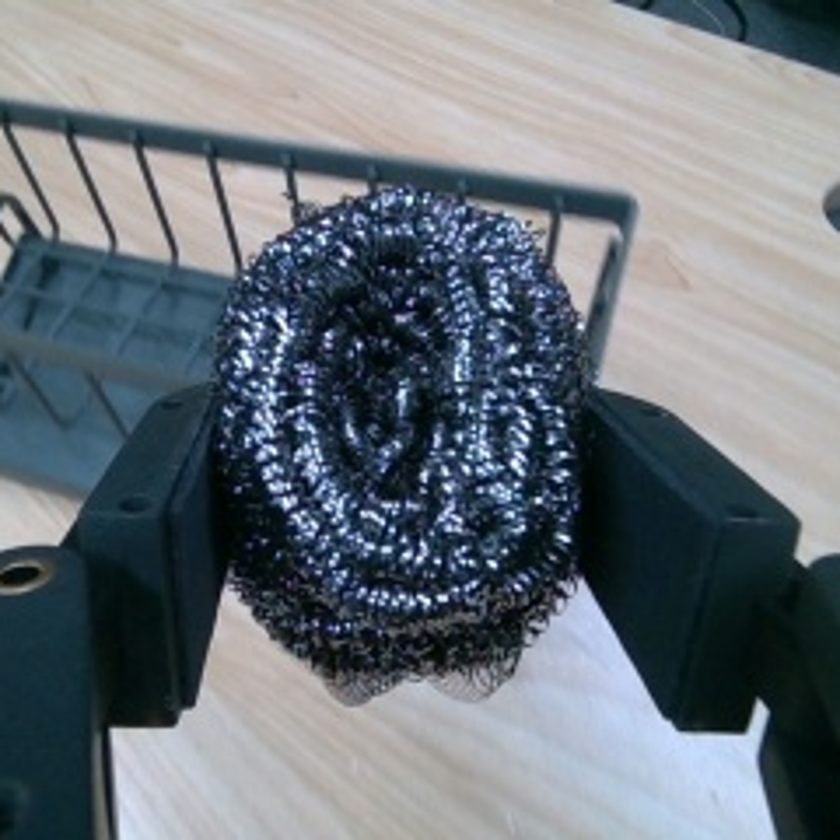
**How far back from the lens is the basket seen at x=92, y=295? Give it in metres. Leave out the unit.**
0.294

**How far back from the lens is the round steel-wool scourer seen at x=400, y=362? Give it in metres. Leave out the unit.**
0.091

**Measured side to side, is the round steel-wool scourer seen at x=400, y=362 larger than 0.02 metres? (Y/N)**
Y

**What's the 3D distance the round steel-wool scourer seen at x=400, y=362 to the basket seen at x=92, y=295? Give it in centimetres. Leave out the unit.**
23.1

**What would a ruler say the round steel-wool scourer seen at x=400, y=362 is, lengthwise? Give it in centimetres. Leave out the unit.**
5.9

